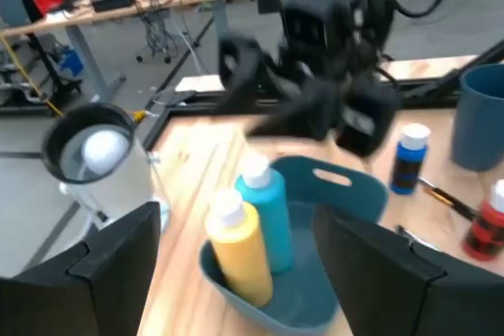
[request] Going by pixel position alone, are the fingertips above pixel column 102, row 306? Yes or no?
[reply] Yes.
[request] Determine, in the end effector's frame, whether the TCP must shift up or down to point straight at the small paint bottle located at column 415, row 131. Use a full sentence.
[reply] In the tool frame, pointing straight at the small paint bottle located at column 415, row 131 requires the gripper to move down.
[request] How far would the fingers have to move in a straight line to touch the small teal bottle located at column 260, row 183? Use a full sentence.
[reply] Distance from the claw tips to the small teal bottle located at column 260, row 183 is estimated at 19.4 centimetres.
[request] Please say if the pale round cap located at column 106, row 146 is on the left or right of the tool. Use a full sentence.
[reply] Aligning the TCP with the pale round cap located at column 106, row 146 requires a shift to the left.
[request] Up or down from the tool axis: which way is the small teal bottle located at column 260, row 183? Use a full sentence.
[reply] For pointing at the small teal bottle located at column 260, row 183, the required vertical shift in the gripper's frame is down.
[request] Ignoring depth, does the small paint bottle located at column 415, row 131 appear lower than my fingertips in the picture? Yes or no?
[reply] No.
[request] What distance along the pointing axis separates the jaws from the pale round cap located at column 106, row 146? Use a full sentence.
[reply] For the fingertips to be even with the pale round cap located at column 106, row 146, the arm must advance 25.8 centimetres.
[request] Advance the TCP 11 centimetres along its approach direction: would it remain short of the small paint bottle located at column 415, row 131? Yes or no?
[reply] Yes.
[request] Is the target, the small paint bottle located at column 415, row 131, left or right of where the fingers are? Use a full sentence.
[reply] With the gripper as reference, the small paint bottle located at column 415, row 131 sits to the right.
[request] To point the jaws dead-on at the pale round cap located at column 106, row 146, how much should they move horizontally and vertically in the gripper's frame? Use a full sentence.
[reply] The in-plane displacement from the gripper axis to the pale round cap located at column 106, row 146 amounts to 13.3 centimetres left and 5.2 centimetres down.
